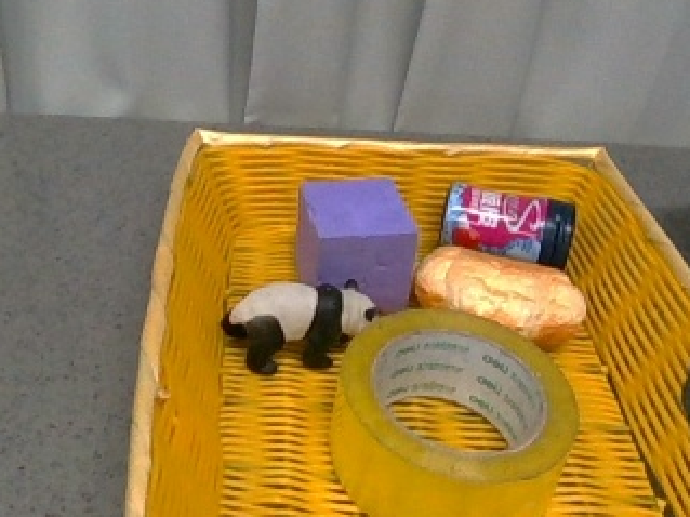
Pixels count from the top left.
Input: Checking: how far is the spot at (223,167) from my camera right now? Reply in plain English.
Output: Along the camera's viewing axis, the spot at (223,167) is 57.5 cm out.
Input: Depth of the spot at (379,308) from the viewer? Reply in plain English.
Output: Looking through the camera, the spot at (379,308) is about 52.6 cm away.
Input: How far off is the spot at (420,42) from whoever took this picture? Reply in plain English.
Output: The camera is separated from the spot at (420,42) by 67.6 cm.
Input: How far does the spot at (509,427) lie from the point of view of this shot? Reply in plain English.
Output: Seen from the camera, the spot at (509,427) lies at a depth of 46.2 cm.
Input: Say whether the spot at (688,150) is located less than 61 cm from the camera that shot this. Write 1 for yes and 0 for no.
Output: 0
Input: distance the spot at (420,42) and the spot at (686,403)
Reply in plain English.
Output: distance from the spot at (420,42) to the spot at (686,403) is roughly 59.8 cm
Input: Identify whichever of the spot at (204,299) and the spot at (686,403) lies farther from the camera. Reply in plain English.
Output: Of the spot at (204,299) and the spot at (686,403), the one farther from the camera is the spot at (204,299).
